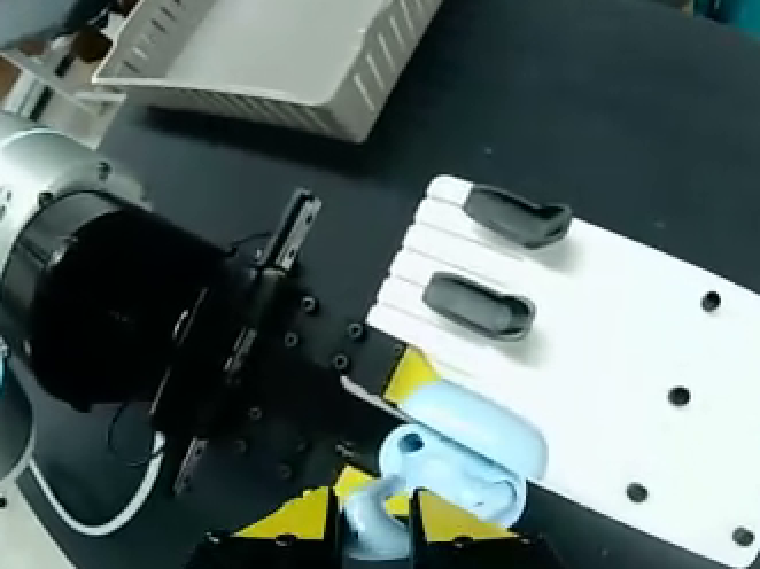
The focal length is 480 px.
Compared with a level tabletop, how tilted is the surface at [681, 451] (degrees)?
1
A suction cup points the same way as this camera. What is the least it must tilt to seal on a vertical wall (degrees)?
64
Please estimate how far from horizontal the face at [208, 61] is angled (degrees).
0
